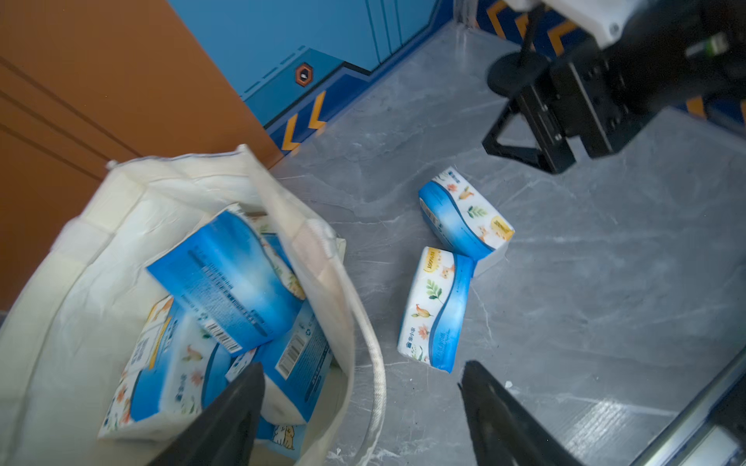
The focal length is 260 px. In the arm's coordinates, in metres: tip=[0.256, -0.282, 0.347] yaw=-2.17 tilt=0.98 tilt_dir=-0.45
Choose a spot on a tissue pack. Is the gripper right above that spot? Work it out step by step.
Tissue pack: pixel (439, 292)
Going straight down, the gripper lands at: (417, 379)
Offset right in the image ≈ 0.041 m
Offset up in the image ≈ 0.091 m
Image right, in the arm's axes = (cos(yaw), sin(yaw)) = (cos(-2.17), sin(-2.17)) = (-0.564, -0.826)
Image up, in the arm's axes = (-sin(yaw), cos(yaw)) = (0.826, -0.564)
Move = offset right × image right + offset up × image up = 0.041 × (-0.564, -0.826) + 0.091 × (0.826, -0.564) = (0.052, -0.085) m
Goal = tip + move = (0.256, -0.282) + (0.052, -0.085) = (0.308, -0.367) m
Length of the move = √(0.052² + (-0.085)²) = 0.100 m
Lined up (within 0.02 m)? 0.100 ≥ 0.02, so no
